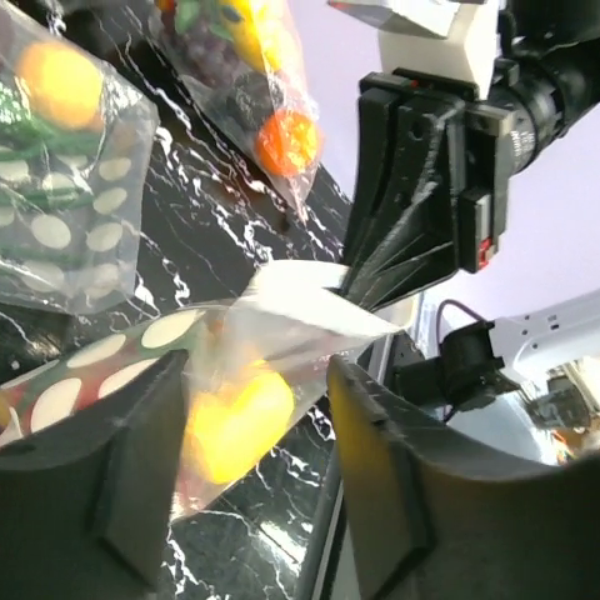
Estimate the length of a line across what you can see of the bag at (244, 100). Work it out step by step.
Actual size ≈ 11.8 cm
Edges: (213, 121), (302, 63)
Apparent size = √((302 - 213)² + (121 - 63)²) = 106 px
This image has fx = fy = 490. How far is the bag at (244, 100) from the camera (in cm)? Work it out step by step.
Distance from the camera = focal length × actual size / apparent size = 490 × 11.8 / 106 = 54.5 cm
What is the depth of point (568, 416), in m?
0.96
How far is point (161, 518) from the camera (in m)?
0.12
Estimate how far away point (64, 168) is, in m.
0.39
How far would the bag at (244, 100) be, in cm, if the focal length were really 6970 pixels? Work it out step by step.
Distance from the camera = focal length × actual size / apparent size = 6970 × 11.8 / 106 = 775.9 cm
